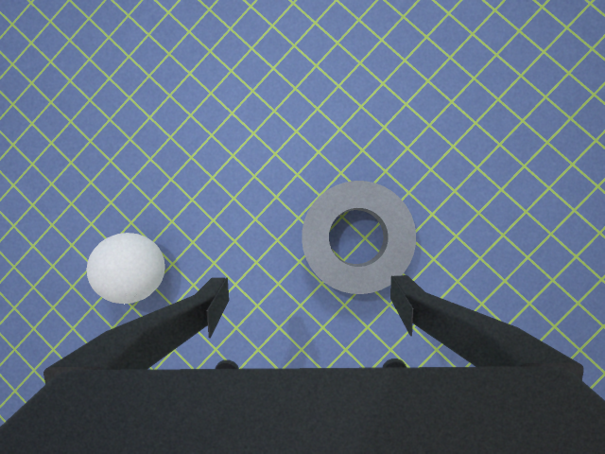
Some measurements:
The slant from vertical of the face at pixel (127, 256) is 54°.
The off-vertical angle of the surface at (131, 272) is 53°.
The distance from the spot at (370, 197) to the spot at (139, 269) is 129 millimetres.
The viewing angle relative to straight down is 5°.
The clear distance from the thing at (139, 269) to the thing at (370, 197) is 81 millimetres.
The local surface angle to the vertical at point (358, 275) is 90°.
